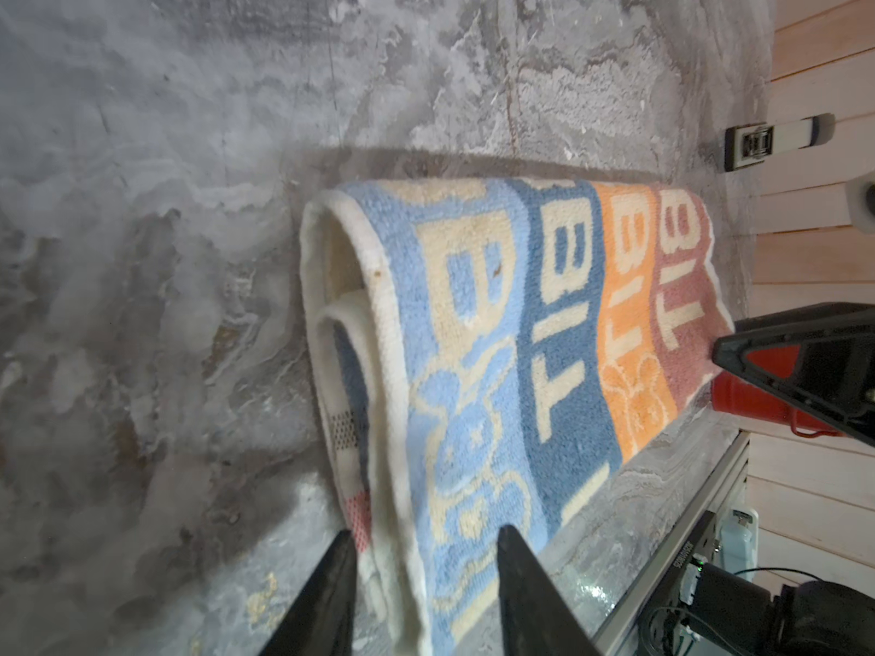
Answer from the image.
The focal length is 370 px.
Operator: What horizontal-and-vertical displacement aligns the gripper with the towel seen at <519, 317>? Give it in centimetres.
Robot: 3.5 right; 3.4 up
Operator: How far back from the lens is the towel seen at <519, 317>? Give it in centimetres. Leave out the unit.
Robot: 13.3
